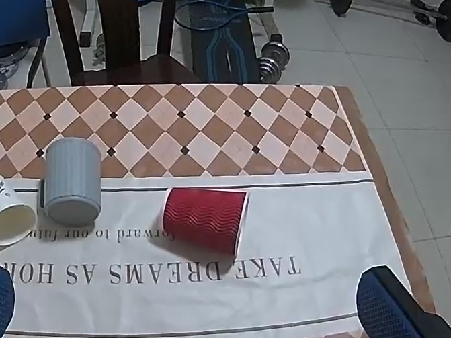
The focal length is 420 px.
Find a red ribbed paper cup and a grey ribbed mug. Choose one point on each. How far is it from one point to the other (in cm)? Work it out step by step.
Red ribbed paper cup: pixel (204, 217), depth ≈ 44.6 cm
Grey ribbed mug: pixel (70, 193), depth ≈ 45.1 cm
Difference in the image plane ≈ 15.1 cm
Depth difference = 45.1 - 44.6 = 0.5 cm
Total distance = √(difference in the image plane² + depth difference²) = √(15.1² + 0.5²) = 15.1 cm
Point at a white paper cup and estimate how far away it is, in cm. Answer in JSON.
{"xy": [10, 217], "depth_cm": 45.6}
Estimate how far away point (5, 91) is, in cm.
63.9
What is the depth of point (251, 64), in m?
1.58
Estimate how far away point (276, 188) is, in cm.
54.5
